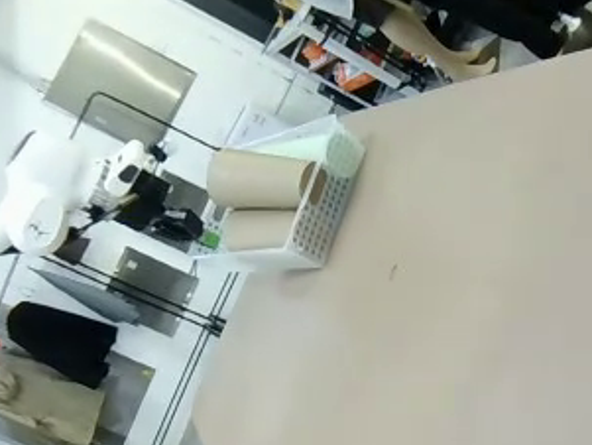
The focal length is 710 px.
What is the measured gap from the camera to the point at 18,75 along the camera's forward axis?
4.152 metres

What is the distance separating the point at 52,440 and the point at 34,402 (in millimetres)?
254

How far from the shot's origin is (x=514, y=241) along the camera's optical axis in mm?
569

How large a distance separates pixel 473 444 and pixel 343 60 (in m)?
3.311

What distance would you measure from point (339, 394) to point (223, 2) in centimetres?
424.2

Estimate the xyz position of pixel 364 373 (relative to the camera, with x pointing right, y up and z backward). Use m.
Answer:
(0.069, -0.152, -0.708)

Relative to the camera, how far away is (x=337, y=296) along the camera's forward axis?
86.5 cm

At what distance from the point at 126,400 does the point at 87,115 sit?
1.794 metres

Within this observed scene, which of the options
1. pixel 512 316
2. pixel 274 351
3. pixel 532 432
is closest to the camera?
pixel 532 432

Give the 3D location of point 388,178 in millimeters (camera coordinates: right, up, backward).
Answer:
(114, 56, -883)

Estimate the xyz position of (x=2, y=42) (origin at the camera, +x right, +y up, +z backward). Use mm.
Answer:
(-1837, 1133, -4120)

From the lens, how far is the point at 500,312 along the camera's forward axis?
54.2 cm

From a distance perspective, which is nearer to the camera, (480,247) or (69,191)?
(480,247)

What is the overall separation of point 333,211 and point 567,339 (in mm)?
543

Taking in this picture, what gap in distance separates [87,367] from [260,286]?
10.884ft

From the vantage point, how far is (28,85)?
4171mm

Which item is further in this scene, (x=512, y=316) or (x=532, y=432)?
(x=512, y=316)

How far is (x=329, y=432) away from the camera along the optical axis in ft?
2.367

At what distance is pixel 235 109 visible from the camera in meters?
4.551

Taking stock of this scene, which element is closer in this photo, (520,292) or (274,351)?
(520,292)

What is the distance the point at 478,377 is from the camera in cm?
52.8

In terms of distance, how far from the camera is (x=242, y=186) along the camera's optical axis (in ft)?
3.368

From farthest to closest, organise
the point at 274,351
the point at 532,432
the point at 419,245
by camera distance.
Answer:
the point at 274,351 → the point at 419,245 → the point at 532,432
